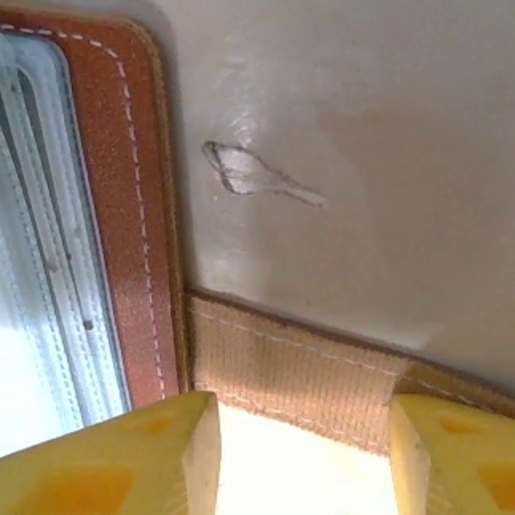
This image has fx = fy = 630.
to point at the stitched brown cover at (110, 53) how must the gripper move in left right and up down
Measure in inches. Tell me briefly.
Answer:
The offset is 0.9 inches left and 2.1 inches up.
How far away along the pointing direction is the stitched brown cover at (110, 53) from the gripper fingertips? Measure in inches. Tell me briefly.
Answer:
Estimated 0.2 inches.
